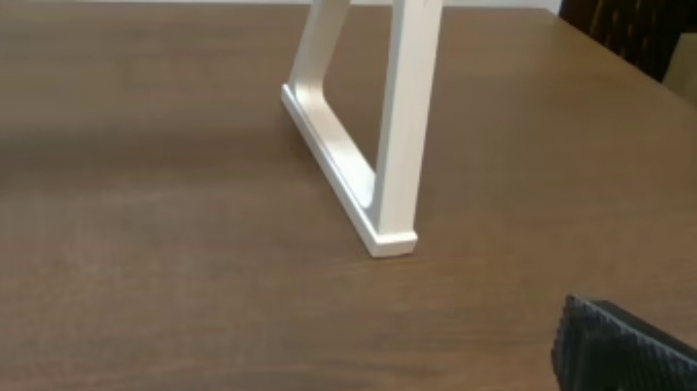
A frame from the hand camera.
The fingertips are 17.5cm off the table.
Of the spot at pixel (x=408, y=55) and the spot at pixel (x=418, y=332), the spot at pixel (x=408, y=55) is higher.
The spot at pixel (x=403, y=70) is 10.2cm above the table.
